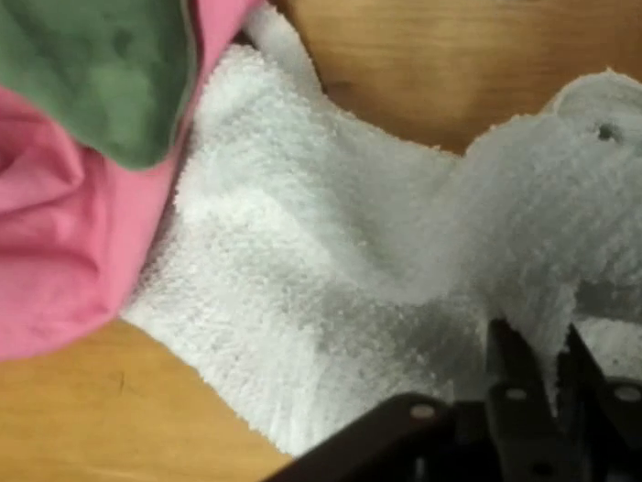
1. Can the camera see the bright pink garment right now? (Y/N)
Y
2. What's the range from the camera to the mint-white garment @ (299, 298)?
Roughly 188 millimeters from the viewpoint.
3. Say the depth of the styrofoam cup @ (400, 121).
I can't find the styrofoam cup in this picture.
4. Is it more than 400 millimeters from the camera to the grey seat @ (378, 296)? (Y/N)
No grey seat in view, so I can't say.
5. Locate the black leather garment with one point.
I can't spot any black leather garment.
